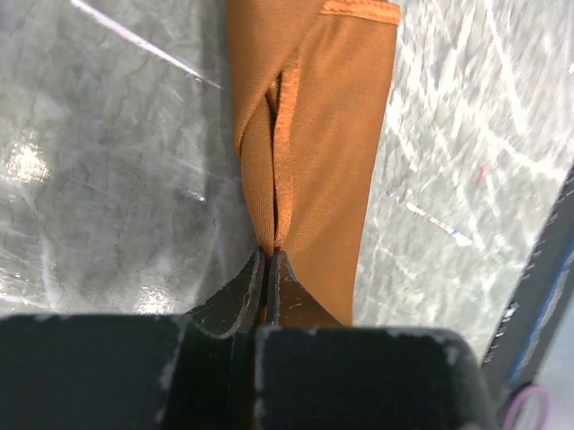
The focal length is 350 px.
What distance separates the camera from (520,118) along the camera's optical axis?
27.1cm

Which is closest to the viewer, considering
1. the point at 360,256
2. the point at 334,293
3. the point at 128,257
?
the point at 128,257

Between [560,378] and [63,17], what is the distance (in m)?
0.594

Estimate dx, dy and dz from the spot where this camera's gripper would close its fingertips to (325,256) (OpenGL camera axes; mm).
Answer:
(26, -3, -33)

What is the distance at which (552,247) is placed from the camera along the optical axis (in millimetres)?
346

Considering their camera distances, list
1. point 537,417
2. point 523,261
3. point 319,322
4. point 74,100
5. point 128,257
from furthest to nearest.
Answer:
point 537,417 → point 523,261 → point 128,257 → point 74,100 → point 319,322

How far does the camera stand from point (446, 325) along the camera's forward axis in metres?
0.287

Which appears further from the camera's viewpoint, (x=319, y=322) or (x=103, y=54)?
(x=103, y=54)

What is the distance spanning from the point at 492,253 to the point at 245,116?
0.847 feet

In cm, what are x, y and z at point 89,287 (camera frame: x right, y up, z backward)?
(-8.2, -2.9, -14.4)

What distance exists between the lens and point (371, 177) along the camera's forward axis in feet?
0.636

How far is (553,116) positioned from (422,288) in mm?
190

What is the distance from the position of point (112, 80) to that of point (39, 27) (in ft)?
0.085

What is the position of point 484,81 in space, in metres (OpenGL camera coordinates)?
(0.137, 0.094, -0.239)

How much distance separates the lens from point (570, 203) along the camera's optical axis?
13.58 inches

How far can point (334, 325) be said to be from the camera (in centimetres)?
7.7

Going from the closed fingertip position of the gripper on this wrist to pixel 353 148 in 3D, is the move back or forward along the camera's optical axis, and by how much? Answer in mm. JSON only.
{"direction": "forward", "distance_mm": 27}

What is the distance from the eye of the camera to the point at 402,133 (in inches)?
8.34

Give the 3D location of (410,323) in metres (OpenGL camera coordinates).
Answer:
(0.093, -0.080, -0.261)

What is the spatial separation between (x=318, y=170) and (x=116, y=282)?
0.103 m

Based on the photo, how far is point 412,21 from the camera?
0.196m

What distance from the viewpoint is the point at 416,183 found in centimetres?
22.8

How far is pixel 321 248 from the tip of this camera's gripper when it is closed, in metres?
0.039

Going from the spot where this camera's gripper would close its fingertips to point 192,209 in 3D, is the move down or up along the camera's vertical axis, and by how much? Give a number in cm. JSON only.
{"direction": "up", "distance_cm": 2.1}

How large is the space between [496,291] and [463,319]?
48 mm

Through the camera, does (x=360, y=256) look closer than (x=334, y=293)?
No
